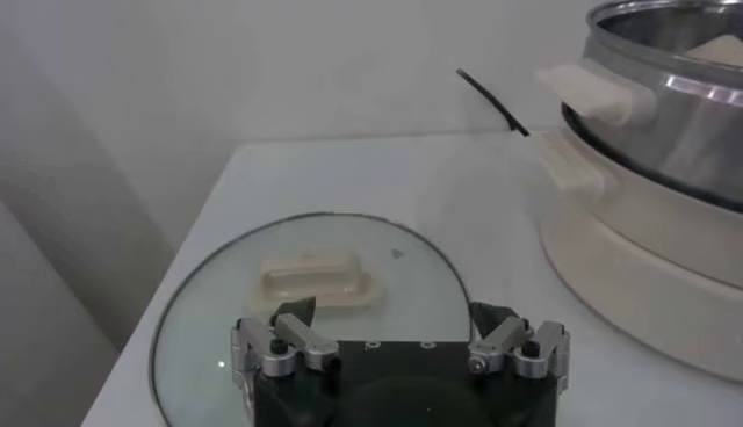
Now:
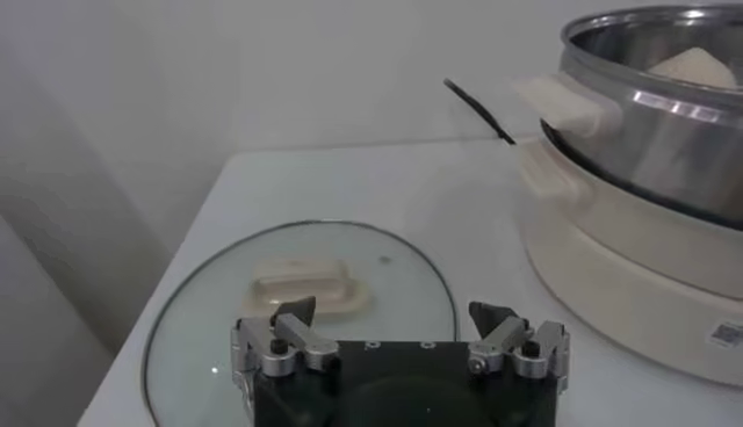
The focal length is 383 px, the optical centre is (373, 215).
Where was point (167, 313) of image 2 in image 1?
[174, 306]
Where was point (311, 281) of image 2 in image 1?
[323, 274]
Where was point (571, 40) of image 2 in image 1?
[598, 24]
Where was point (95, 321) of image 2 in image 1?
[100, 314]
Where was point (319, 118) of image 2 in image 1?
[328, 109]
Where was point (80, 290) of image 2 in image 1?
[85, 282]
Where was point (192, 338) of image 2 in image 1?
[200, 332]
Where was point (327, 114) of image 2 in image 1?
[336, 105]
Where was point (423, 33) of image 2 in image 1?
[435, 21]
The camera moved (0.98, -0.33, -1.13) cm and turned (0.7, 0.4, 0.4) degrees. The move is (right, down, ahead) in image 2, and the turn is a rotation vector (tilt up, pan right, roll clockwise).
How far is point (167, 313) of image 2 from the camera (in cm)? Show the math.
Match in image 1: (174, 306)
Lens distortion: small
Without the rotation = (174, 306) rotated by (-0.7, -0.4, -0.4) degrees = (171, 313)
Shift in x = 171 - 167 = 4 px, too small to triangulate
Depth by eye ≈ 37.2 cm
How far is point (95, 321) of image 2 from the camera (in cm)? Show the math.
Match in image 1: (100, 314)
Lens distortion: small
Without the rotation = (100, 314) rotated by (-0.7, -0.4, -0.4) degrees = (96, 321)
Shift in x = 96 - 95 = 1 px, too small to triangulate
Depth by eye ≈ 85.4 cm
